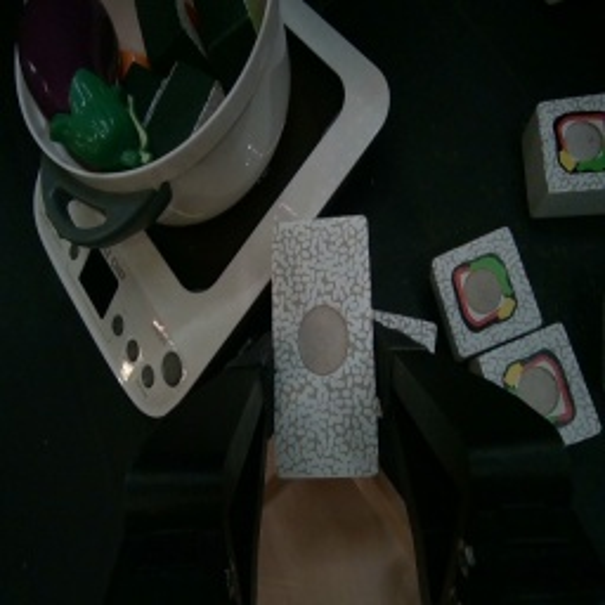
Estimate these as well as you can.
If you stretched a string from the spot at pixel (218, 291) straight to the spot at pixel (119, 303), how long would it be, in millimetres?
63 mm
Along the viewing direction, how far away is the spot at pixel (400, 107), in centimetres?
22.0 cm
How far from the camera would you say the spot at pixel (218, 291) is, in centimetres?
19.6 cm
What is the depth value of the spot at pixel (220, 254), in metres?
0.202 m
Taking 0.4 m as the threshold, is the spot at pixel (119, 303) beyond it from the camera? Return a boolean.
False
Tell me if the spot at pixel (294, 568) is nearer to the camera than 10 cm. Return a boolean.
False
